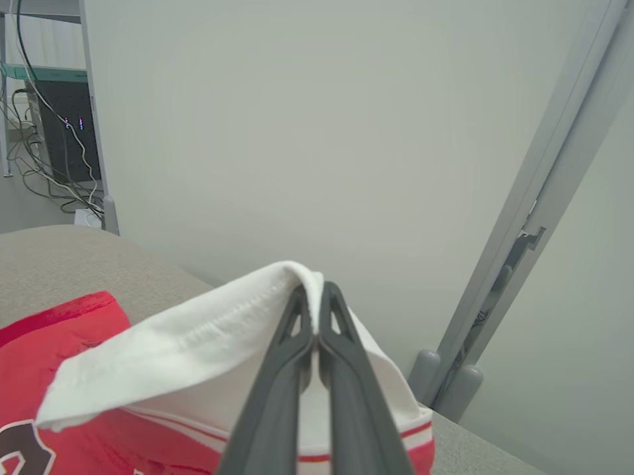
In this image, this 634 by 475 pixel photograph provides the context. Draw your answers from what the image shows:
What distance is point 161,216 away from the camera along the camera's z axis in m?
0.872

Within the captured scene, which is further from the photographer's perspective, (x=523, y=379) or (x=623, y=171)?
(x=523, y=379)

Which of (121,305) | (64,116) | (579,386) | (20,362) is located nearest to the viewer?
(20,362)

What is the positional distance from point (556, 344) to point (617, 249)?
0.161 metres

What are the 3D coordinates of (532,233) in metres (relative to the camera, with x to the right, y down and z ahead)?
(0.300, -0.006, 0.457)

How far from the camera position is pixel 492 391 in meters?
0.548

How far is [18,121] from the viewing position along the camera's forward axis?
167.0 centimetres

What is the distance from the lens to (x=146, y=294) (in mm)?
391

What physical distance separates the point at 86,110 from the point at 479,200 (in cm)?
186.6

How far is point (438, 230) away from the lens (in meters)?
0.513

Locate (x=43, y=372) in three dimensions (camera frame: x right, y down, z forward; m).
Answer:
(-0.205, 0.101, 0.228)

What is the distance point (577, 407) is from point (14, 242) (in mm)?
882

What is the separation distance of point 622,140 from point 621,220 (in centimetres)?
9.7

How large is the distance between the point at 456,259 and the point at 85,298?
49.3 cm

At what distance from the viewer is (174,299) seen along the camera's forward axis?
39.2 cm

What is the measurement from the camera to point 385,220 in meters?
0.552

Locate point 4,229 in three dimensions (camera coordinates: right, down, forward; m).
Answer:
(-1.186, -0.034, 1.190)

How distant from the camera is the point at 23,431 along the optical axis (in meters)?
0.186

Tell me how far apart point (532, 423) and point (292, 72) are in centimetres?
71.7

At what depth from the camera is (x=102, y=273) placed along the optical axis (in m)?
0.414

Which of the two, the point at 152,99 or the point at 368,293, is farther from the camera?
the point at 152,99

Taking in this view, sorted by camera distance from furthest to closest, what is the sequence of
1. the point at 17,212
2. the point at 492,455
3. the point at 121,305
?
1. the point at 17,212
2. the point at 121,305
3. the point at 492,455

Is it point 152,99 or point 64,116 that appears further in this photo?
point 64,116
